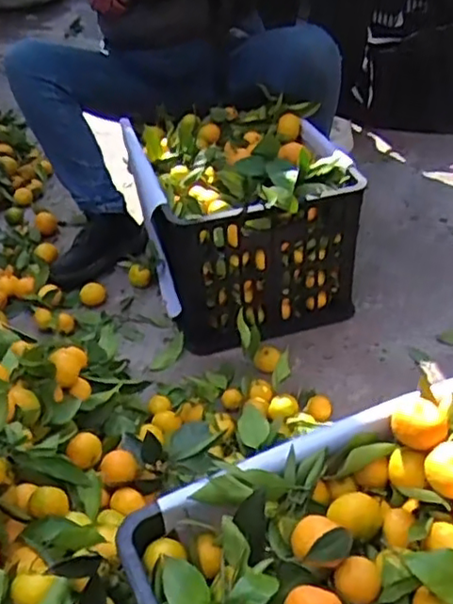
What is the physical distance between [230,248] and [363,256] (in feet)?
1.604

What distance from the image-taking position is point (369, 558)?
0.634 m

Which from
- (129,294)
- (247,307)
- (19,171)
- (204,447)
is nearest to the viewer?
(204,447)

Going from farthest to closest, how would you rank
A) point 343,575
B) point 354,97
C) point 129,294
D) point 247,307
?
point 354,97, point 129,294, point 247,307, point 343,575

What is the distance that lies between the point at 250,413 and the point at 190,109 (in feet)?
2.892

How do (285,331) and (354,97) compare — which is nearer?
(285,331)

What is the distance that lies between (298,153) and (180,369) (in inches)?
18.76

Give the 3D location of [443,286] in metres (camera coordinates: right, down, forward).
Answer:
(0.504, -0.036, 1.487)

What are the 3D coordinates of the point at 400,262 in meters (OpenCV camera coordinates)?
(0.429, -0.096, 1.577)

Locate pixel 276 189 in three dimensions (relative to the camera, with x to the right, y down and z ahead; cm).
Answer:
(8.9, -20.1, 115.5)

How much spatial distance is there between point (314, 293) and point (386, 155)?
1.020 meters

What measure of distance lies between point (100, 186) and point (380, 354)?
0.810 metres

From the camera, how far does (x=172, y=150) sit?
149.8cm

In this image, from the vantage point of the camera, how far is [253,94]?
1771 millimetres

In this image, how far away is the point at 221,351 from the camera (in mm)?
1322

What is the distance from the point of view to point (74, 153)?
5.277 feet

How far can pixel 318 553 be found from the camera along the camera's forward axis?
23.14 inches

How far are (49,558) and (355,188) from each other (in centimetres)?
81.0

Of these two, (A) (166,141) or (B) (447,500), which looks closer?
(B) (447,500)

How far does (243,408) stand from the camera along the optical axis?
111.7 centimetres

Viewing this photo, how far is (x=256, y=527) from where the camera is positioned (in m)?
0.618

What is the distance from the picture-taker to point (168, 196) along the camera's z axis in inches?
50.10

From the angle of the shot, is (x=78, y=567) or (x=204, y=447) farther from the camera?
(x=204, y=447)
